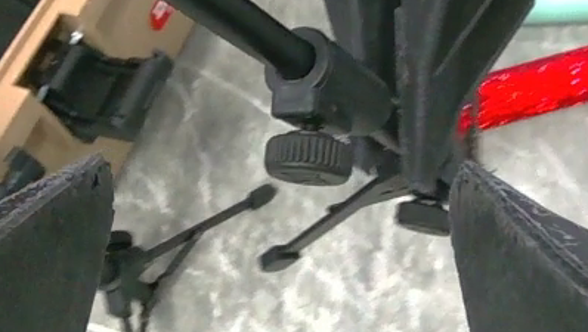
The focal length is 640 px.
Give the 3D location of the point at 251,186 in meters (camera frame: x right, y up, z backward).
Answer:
(-0.031, -0.014, -0.479)

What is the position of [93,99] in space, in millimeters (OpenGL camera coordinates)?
(-117, 39, -374)

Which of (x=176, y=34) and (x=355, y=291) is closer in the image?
(x=355, y=291)

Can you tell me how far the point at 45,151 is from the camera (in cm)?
37.8

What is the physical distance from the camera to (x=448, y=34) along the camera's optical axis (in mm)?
182

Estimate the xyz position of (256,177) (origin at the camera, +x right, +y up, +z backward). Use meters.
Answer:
(-0.028, -0.008, -0.481)

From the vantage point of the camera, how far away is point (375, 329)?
0.424m

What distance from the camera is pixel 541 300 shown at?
92 millimetres

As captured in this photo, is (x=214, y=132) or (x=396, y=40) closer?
(x=396, y=40)

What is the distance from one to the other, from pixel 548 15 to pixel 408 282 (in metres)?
0.229

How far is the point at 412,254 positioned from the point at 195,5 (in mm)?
347

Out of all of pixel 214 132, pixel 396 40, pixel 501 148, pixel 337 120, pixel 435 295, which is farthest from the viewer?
pixel 214 132

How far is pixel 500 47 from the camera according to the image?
208 mm

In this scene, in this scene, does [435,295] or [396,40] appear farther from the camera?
[435,295]

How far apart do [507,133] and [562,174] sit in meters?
0.047

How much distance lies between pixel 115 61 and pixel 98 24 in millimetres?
36

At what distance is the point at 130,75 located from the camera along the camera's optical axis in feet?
1.215

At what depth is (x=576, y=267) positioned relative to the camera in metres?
0.087

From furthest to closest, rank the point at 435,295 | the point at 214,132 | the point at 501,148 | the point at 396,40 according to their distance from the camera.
the point at 214,132 → the point at 501,148 → the point at 435,295 → the point at 396,40

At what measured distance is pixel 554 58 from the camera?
44.6 cm

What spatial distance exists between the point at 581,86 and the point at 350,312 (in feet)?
0.729

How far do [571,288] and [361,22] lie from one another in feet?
0.400

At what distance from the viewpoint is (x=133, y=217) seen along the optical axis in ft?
1.590
